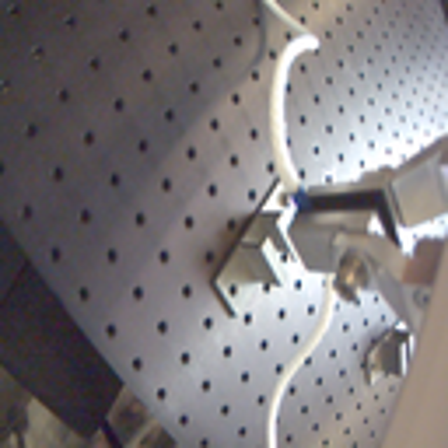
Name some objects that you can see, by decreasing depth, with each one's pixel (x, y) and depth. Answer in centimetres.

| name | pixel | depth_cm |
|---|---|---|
| metal bracket | [393, 355] | 36.5 |
| metal bracket | [264, 257] | 24.5 |

